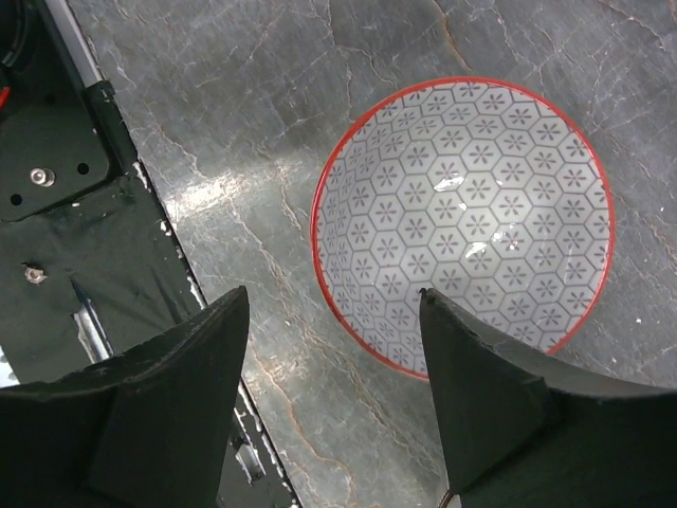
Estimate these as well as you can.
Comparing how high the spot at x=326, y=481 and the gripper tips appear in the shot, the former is lower.
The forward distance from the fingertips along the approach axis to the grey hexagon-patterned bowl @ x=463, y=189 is 6.7 centimeters.
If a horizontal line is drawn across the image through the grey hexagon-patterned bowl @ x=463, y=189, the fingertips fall below it.
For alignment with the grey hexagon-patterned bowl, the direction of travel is right.
